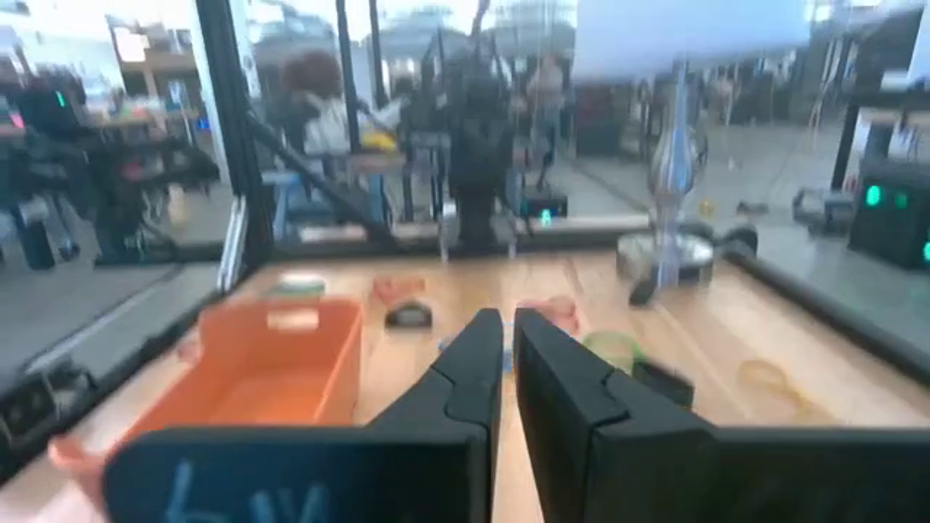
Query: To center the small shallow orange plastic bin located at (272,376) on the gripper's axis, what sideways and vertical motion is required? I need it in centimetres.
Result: left by 19 centimetres and down by 20 centimetres
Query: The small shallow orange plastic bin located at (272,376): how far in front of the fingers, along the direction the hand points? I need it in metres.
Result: 0.27 metres
